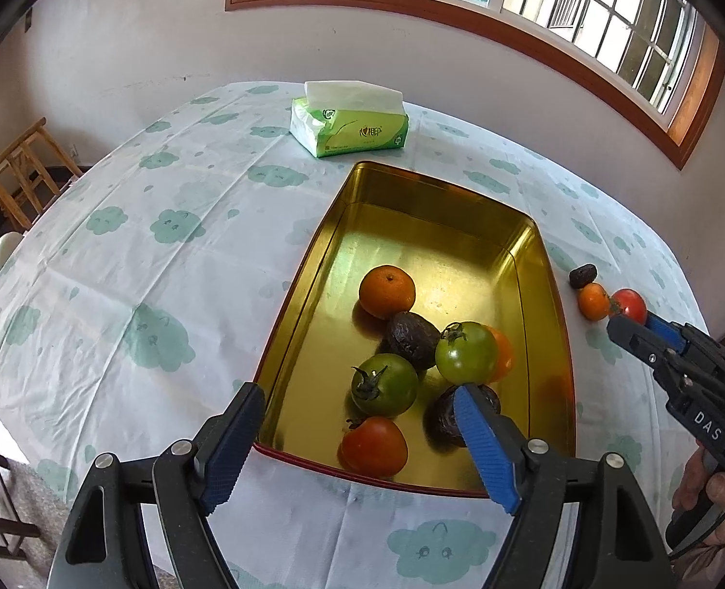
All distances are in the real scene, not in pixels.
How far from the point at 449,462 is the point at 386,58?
879 millimetres

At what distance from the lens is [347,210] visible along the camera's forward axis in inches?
10.25

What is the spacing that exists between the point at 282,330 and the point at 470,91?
32.47 inches

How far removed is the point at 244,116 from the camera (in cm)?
39.9

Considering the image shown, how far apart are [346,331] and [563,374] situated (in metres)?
0.15

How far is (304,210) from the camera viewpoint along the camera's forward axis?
0.878ft

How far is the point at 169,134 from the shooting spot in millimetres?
350

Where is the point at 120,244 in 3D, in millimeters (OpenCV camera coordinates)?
(-228, -51, 211)

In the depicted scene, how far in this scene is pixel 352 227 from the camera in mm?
261

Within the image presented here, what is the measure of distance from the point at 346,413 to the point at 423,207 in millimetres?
197

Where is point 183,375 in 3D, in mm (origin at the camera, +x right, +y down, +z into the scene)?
(-114, 50, 160)

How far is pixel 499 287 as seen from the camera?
24.9 centimetres

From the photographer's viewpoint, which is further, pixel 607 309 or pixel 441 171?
pixel 441 171

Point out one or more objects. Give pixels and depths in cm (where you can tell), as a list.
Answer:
- green tissue pack [350,124]: 31.3 cm
- gold-lined tin [304,288]
- wooden chair [19,172]
- red tomato [374,447]: 13.0 cm
- mandarin [387,291]: 18.9 cm

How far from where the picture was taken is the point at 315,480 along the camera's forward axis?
0.458ft

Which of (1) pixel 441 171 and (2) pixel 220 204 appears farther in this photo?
(1) pixel 441 171

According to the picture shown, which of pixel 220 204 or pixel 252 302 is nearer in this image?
pixel 252 302

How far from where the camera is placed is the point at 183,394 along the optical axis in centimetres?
15.2
